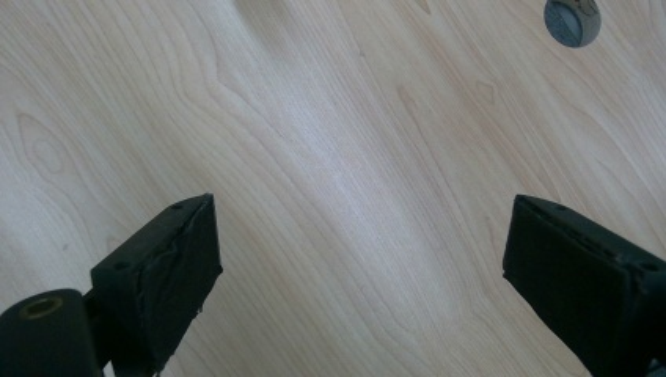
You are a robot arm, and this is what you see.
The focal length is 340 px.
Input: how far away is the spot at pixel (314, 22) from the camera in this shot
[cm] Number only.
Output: 25.0
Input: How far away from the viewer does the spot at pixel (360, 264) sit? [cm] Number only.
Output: 24.3
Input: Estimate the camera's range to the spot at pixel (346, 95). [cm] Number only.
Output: 24.9
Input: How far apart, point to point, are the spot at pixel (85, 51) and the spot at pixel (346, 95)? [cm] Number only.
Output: 18.0
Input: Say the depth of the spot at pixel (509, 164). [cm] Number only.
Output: 26.2
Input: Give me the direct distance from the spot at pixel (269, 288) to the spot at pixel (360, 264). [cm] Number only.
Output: 6.5
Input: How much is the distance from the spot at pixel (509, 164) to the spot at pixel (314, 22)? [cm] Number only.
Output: 18.2
